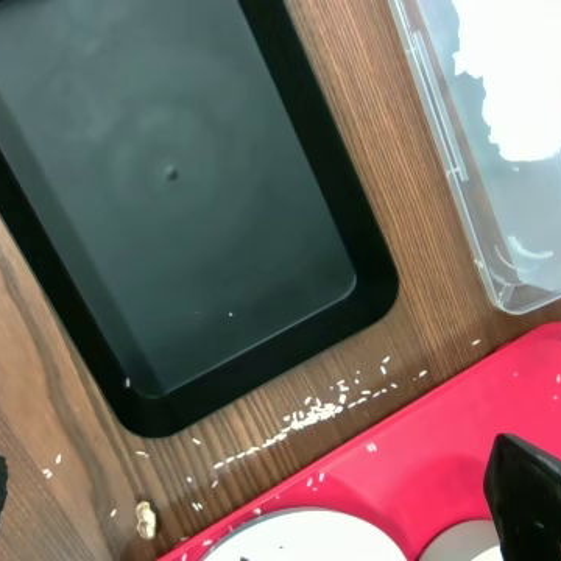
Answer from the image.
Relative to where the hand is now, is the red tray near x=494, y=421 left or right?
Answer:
Right.
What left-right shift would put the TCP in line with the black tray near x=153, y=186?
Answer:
Left: 56 mm.
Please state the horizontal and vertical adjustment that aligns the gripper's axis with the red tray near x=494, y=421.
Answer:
Right: 190 mm / down: 193 mm.
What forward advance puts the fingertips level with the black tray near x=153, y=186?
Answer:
Around 233 mm.
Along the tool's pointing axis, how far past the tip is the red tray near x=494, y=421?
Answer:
Around 228 mm.
